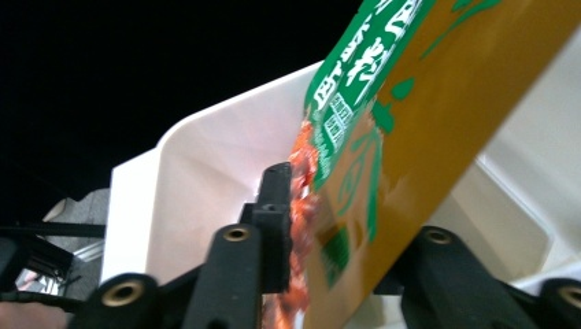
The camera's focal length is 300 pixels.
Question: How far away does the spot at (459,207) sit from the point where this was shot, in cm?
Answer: ~19.0 centimetres

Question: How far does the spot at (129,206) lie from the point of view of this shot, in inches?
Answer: ~11.7 inches

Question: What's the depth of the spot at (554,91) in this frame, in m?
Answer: ~0.186 metres

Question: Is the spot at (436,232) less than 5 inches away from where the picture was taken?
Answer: yes

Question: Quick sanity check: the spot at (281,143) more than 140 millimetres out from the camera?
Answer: yes

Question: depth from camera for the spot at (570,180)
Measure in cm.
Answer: ~17.8 centimetres

